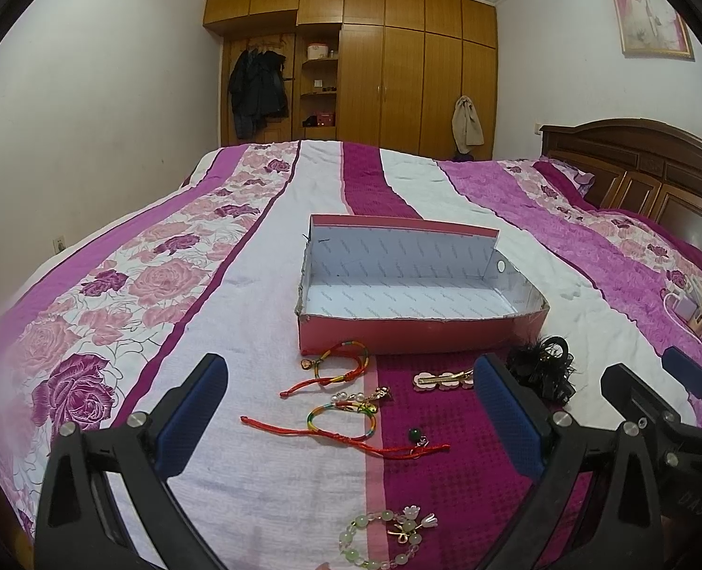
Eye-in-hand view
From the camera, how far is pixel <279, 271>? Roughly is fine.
40 cm.
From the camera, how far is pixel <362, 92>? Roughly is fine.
220 cm.
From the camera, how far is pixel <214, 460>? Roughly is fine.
16 cm.
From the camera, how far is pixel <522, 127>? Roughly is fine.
191 cm.
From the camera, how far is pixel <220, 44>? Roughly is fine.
216 cm.
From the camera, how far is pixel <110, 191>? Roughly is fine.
130 cm.
